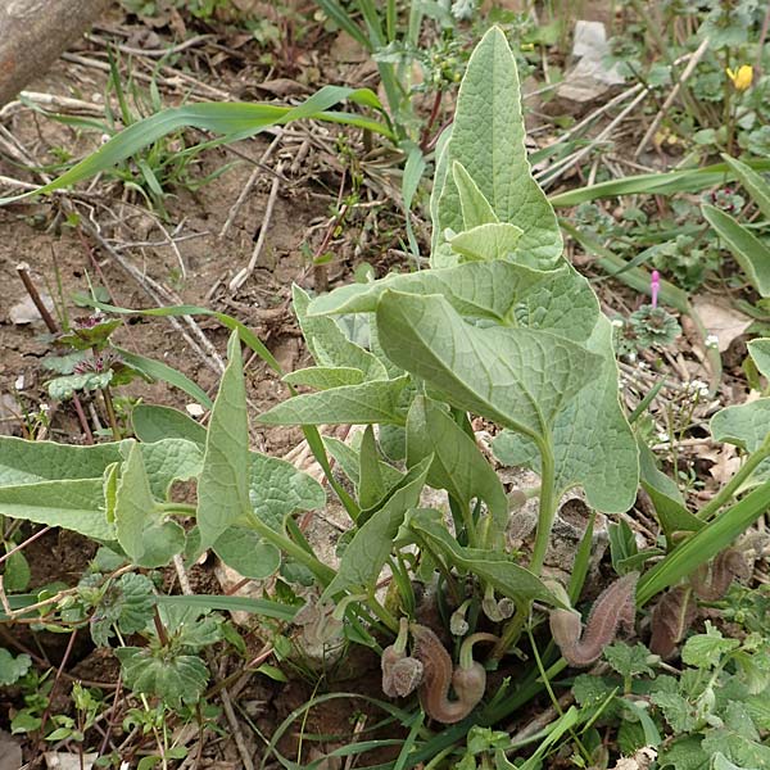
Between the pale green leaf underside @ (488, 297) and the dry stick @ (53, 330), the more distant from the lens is the dry stick.
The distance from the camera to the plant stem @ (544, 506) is 44 centimeters.
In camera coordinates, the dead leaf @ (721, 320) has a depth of 66 centimeters.
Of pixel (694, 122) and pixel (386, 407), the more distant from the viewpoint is pixel (694, 122).
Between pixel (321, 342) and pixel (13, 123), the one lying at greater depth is pixel (13, 123).
